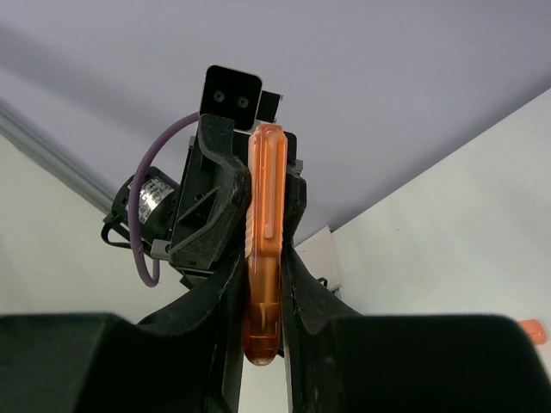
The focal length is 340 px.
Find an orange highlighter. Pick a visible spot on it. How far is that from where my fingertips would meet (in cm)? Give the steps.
Where the fingertips would meet: at (265, 253), depth ≈ 14.9 cm
Orange highlighter: at (269, 139), depth ≈ 12.1 cm
Forward = object depth − fingertip depth = 12.1 − 14.9 = -2.8 cm
Right of the fingertips ≈ 0.2 cm
Down from the fingertips ≈ -4.4 cm
Total distance = √(forward² + right² + down²) = √((-2.8)² + 0.2² + (-4.4)²) = 5.2 cm
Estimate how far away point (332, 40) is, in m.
0.55
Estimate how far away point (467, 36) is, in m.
0.55
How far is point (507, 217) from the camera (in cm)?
45.0
